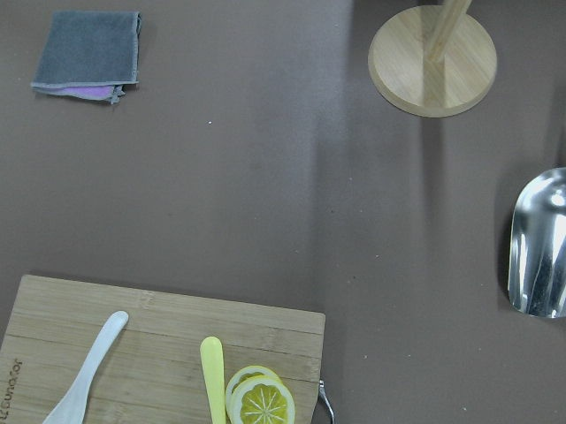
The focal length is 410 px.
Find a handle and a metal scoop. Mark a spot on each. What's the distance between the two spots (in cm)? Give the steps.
Handle: pixel (210, 346), depth ≈ 39.9 cm
Metal scoop: pixel (537, 260), depth ≈ 40.4 cm
Difference across the image ≈ 33.3 cm
Depth difference = 40.4 - 39.9 = 0.5 cm
Straight-line distance = sqrt(difference across the image^2 + depth difference^2) = sqrt(33.3^2 + 0.5^2) = 33.3 cm
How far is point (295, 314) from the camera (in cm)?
41.0
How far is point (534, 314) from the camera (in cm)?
40.1
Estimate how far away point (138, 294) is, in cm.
42.7
